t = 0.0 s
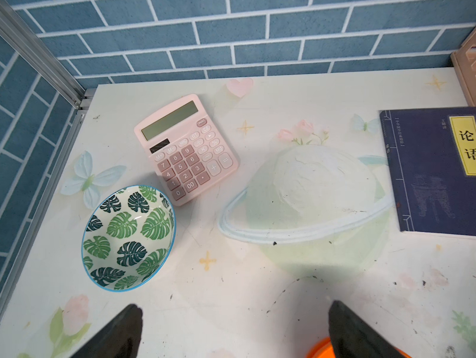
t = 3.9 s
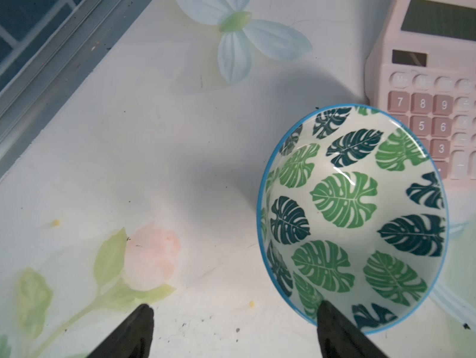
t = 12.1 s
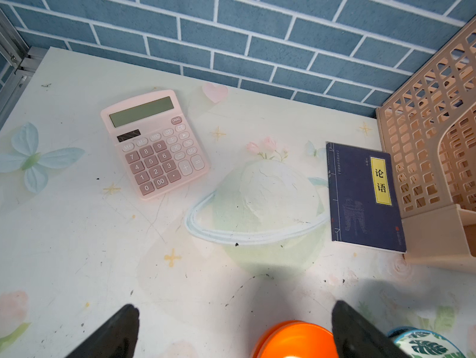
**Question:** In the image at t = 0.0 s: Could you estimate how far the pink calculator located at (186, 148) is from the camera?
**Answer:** 0.321 m

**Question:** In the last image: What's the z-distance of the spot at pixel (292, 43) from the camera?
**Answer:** 0.367 m

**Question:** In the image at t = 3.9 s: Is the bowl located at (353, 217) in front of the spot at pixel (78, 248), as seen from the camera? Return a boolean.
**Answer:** False

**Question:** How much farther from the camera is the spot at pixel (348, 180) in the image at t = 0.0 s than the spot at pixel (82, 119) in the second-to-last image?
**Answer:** 0.148 m

